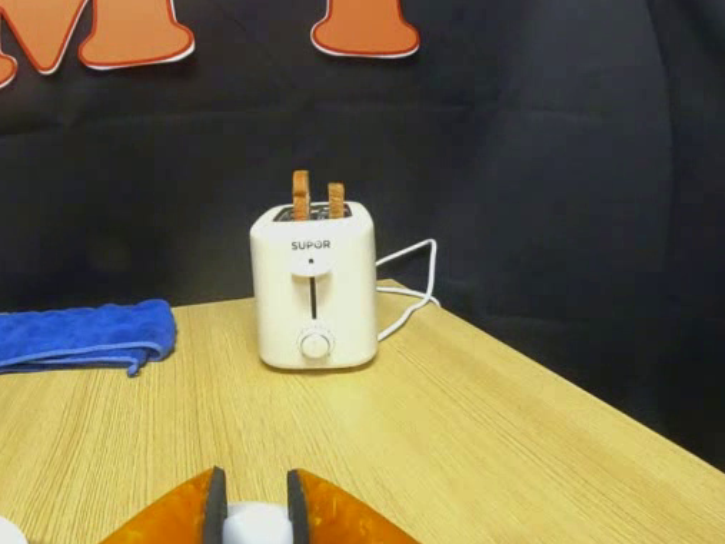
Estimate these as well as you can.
Give me the direct distance from the folded blue towel at pixel <55, 335> to the cream toaster at pixel <315, 288>. Answer in inches. Tell me briefly.

About 13.9 in, straight-line.

How far apart are the wooden table at pixel <504, 461> and the white teacup lid at pixel <259, 537> in real space, point to point? Answer in inches. Tell me briefly.

Looks like 10.3 in.

Estimate the extra distance from the camera to the spot at <595, 347> compared with the white teacup lid at pixel <259, 537>. Answer in inches. Tell me briefly.

Around 26.2 in deeper.

Calculate the distance from the spot at <433, 486> to the spot at <612, 348>. Answer in inches. Tell me briefly.

Around 24.6 in, point to point.

What distance is there between the spot at <595, 347> and the spot at <349, 315>? Answer in inches. Answer in a sentence.

I get 21.9 in.

Which is the more distant of the folded blue towel at pixel <55, 335> and the spot at <612, 348>? Tell me briefly.

Looks like the spot at <612, 348>.

8 in — is the cream toaster at pixel <315, 288> closer than that to the camera? Reply YES or NO.

NO

